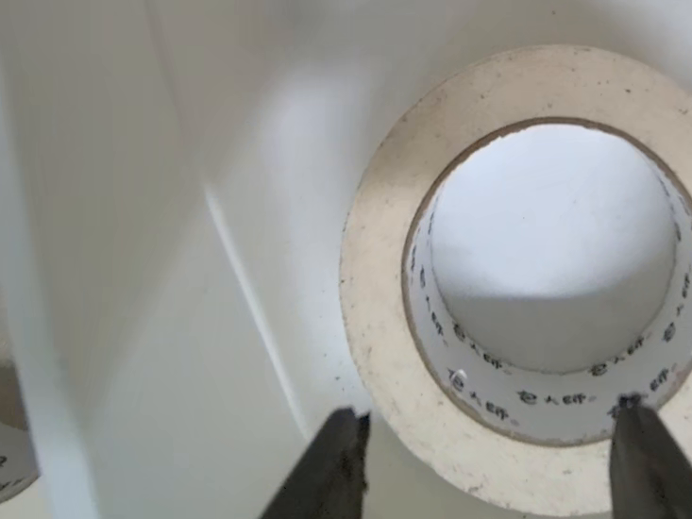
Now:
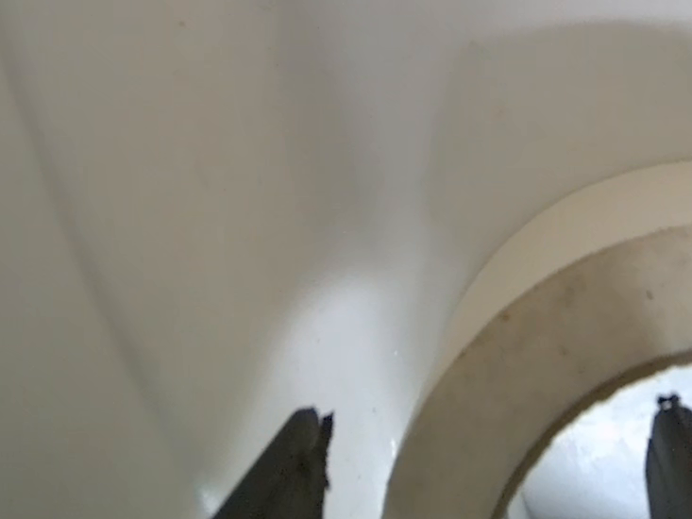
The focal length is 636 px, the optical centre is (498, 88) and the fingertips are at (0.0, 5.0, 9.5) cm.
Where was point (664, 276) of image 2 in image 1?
[488, 85]
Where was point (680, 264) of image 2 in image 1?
[496, 77]
